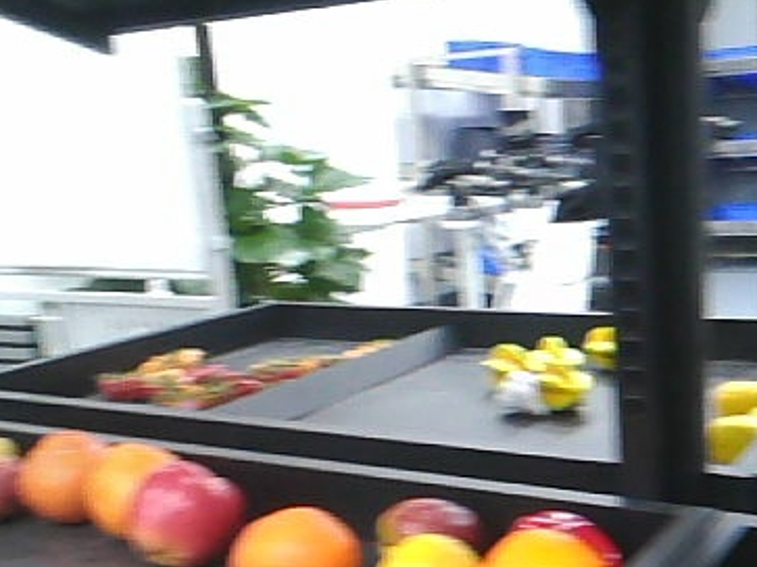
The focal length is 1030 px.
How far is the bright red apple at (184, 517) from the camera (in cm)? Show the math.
Real size ≈ 9.4 cm
Opposite edges: (161, 564), (209, 469)
Size in pixels = √((209 - 161)² + (564 - 469)²) = 106 px
Depth = focal length · real size / size in pixels = 1030 · 9.4 / 106 = 91.3 cm
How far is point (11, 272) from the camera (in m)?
2.259
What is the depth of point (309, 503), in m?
1.013
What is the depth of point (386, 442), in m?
1.086
